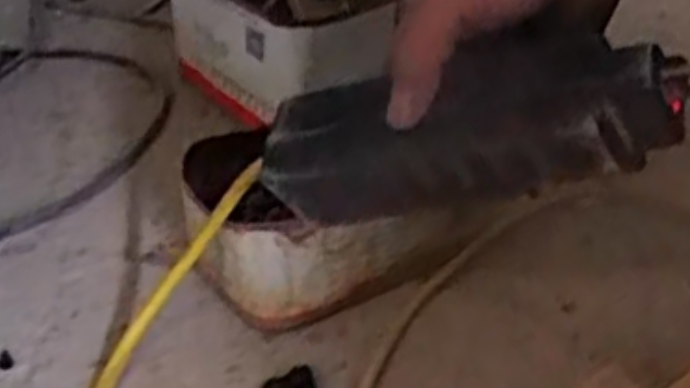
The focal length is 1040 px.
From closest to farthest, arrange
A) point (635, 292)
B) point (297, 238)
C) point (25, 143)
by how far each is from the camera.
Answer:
1. point (297, 238)
2. point (635, 292)
3. point (25, 143)

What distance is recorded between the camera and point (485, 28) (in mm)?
435

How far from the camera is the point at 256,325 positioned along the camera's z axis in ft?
1.966

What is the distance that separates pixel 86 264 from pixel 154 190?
0.078 metres

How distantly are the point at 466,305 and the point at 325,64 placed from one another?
0.191 m

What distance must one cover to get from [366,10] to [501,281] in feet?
0.692

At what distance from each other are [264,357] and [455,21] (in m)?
0.242

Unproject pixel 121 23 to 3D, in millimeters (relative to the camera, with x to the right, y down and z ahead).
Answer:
(-195, -149, 912)

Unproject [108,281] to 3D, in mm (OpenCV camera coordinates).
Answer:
(-146, 54, 646)

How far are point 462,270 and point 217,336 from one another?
15.8cm

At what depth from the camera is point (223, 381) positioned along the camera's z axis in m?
0.572

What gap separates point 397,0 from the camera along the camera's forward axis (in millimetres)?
730

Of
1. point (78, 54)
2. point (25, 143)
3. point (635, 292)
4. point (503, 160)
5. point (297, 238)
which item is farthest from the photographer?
point (78, 54)

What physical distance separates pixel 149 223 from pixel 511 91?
33.1 centimetres

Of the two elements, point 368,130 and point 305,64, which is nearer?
point 368,130

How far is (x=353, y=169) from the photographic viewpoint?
17.87 inches

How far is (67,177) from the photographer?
0.738 m

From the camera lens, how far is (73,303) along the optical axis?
0.625 metres

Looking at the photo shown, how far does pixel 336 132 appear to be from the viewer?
1.513 feet

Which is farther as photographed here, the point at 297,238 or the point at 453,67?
the point at 297,238

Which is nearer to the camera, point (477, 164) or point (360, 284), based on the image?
point (477, 164)

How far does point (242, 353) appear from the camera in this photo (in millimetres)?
586

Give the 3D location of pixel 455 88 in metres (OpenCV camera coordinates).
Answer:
(0.046, -0.044, 0.434)
